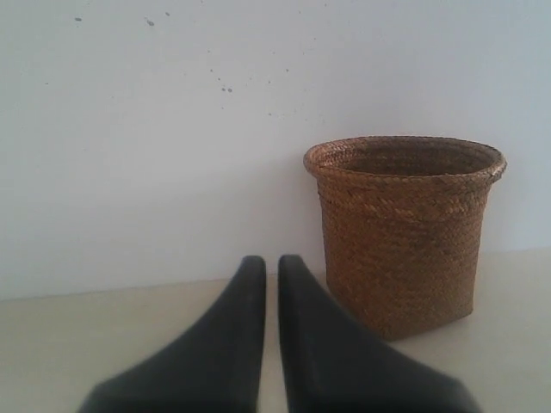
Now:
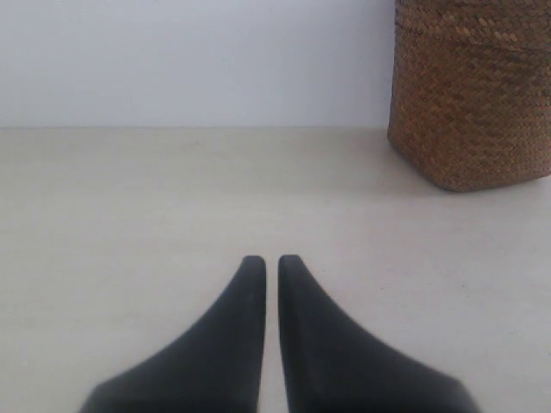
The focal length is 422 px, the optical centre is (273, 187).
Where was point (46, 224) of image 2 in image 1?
out of view
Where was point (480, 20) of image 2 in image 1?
[382, 200]
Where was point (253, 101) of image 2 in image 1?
[200, 259]
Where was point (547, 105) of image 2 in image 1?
[451, 261]
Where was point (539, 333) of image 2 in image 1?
out of view
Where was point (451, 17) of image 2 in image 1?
[359, 197]
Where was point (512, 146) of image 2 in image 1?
[430, 297]
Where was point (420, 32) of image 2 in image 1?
[338, 205]
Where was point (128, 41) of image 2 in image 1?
[79, 216]
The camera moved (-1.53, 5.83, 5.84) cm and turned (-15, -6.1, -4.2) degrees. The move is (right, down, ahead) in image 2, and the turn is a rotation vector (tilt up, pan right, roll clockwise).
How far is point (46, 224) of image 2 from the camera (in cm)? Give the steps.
Match in image 1: out of view, so can't triangulate
Depth by eye ≈ 44.9 cm
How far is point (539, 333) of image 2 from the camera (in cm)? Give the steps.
Match in image 1: out of view, so can't triangulate
Depth by eye ≈ 33.8 cm
